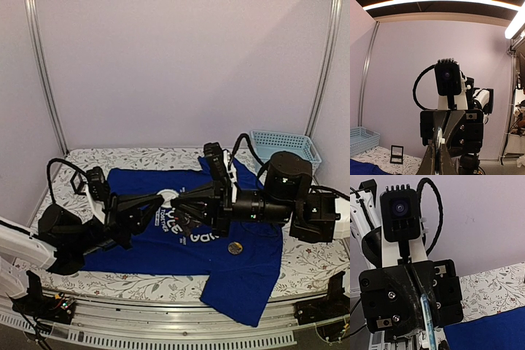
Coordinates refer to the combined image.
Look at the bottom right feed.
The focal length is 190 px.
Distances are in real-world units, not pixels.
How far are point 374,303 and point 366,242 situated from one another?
0.362 ft

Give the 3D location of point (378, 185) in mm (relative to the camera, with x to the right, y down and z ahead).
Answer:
(-200, -262, 569)

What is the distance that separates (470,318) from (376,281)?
0.425m

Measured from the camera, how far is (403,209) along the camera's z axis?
164 millimetres

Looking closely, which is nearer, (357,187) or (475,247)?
(357,187)

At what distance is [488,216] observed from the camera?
692 millimetres

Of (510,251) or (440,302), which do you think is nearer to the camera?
(440,302)

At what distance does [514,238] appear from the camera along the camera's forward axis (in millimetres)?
756

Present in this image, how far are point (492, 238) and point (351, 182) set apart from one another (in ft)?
1.916

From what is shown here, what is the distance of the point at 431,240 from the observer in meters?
0.704

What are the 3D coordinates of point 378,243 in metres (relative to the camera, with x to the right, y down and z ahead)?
(-0.080, -0.025, 0.239)

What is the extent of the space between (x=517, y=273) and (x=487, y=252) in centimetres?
15.6

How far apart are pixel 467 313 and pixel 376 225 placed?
37.5 cm

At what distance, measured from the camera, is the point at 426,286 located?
12.3 cm

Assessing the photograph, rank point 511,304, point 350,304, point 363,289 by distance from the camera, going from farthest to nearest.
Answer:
1. point 350,304
2. point 511,304
3. point 363,289

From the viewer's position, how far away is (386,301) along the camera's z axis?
0.166 meters

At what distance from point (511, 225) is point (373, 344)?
678mm

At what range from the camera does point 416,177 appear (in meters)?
0.581

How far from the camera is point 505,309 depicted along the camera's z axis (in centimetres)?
53.5

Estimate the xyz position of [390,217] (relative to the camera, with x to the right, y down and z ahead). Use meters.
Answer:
(-0.044, -0.041, 0.163)

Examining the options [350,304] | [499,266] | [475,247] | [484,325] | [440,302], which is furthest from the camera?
[499,266]

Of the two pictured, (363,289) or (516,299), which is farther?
(516,299)

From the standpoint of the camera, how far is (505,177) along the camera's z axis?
2.052 ft
